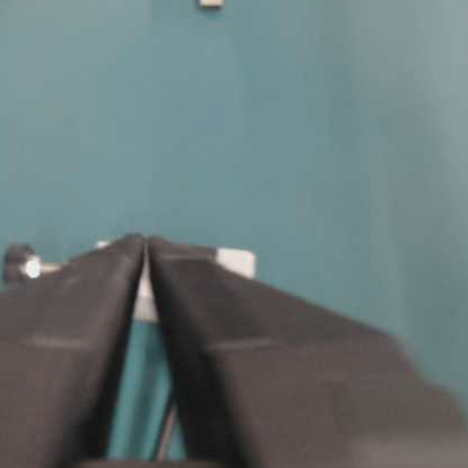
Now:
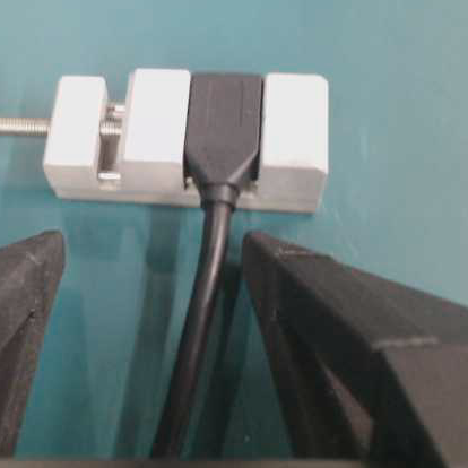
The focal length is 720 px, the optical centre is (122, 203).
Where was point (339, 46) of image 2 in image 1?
[262, 225]
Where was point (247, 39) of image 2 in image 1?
[206, 217]
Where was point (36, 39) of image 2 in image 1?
[77, 209]
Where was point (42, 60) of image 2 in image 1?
[81, 223]
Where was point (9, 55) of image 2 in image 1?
[60, 219]
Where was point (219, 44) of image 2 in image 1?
[190, 219]
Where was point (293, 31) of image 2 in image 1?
[234, 213]
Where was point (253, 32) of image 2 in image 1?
[211, 213]
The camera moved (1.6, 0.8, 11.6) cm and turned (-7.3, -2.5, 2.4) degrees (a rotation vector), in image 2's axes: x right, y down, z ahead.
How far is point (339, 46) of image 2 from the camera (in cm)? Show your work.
In image 1: (262, 225)
Lens distortion: small
Without the rotation = (262, 225) rotated by (7.3, 2.5, -2.4) degrees = (295, 126)
Disparity in y = 126 − 46 = 80 px
Pixels from centre = 126 − 203 = -77 px
Depth = (focal length × move down − pixels from centre × move ahead) ÷ disparity = (720 × 0.8 − (-77) × 11.6) ÷ 80 = (576 − (-893.2)) ÷ 80 = 1469.2 ÷ 80 = 18.4 cm
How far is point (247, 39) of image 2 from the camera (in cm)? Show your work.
In image 1: (206, 217)
Lens distortion: small
Without the rotation = (206, 217) rotated by (7.3, 2.5, -2.4) degrees = (237, 121)
Disparity in y = 121 − 39 = 82 px
Pixels from centre = 121 − 203 = -82 px
Depth = (focal length × move down − pixels from centre × move ahead) ÷ disparity = (720 × 0.8 − (-82) × 11.6) ÷ 82 = (576 − (-951.2)) ÷ 82 = 1527.2 ÷ 82 = 18.6 cm
